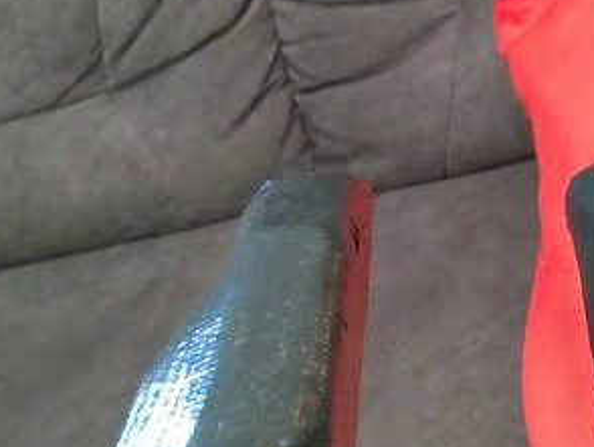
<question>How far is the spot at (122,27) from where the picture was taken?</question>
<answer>Its depth is about 63.4 cm.</answer>
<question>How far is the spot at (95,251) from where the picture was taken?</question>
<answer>Its depth is about 70.6 cm.</answer>
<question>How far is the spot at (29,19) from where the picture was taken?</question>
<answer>Its depth is about 64.4 cm.</answer>
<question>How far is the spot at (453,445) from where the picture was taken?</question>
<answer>Its depth is about 41.4 cm.</answer>
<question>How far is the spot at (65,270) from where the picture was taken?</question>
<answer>Its depth is about 70.0 cm.</answer>
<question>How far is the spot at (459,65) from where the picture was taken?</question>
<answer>Its depth is about 56.4 cm.</answer>
